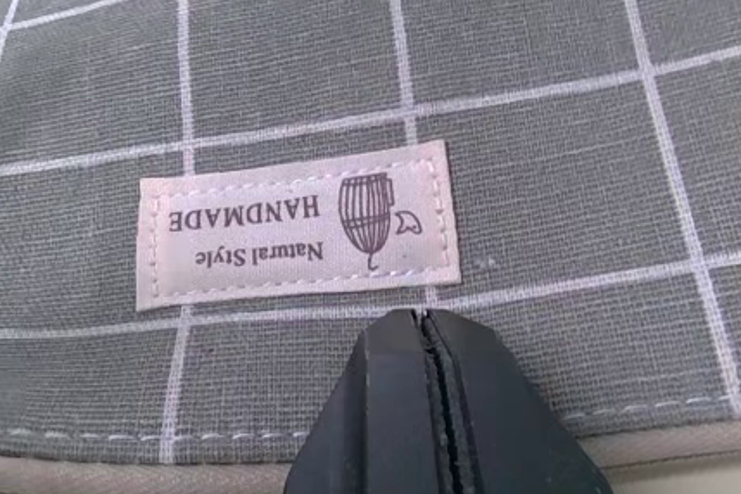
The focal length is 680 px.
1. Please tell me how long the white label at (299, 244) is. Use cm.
5.3 cm.
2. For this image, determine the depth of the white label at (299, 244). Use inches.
4.3 in.
